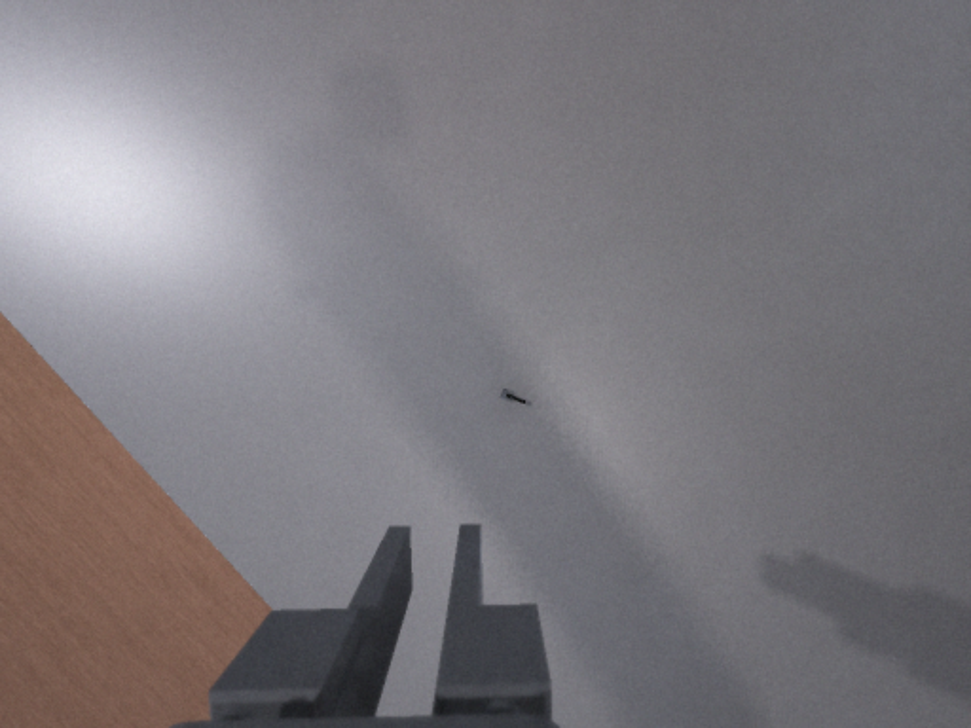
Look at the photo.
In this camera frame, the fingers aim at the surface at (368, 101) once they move up.
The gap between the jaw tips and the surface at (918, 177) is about 39.5 cm.
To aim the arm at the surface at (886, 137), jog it 27.9 cm right and 19.3 cm up.
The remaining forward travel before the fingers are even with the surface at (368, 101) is 18.7 cm.
